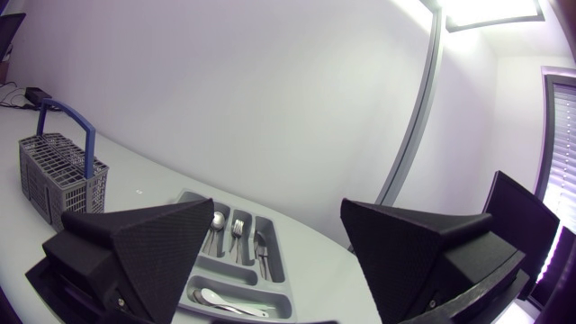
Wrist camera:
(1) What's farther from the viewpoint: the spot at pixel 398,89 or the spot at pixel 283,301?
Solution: spot at pixel 398,89
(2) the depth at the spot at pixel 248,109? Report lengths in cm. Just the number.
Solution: 77
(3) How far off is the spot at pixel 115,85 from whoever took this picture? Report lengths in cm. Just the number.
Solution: 65
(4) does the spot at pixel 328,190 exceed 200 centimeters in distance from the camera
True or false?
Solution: False
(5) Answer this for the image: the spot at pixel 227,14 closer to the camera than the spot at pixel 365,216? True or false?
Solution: False
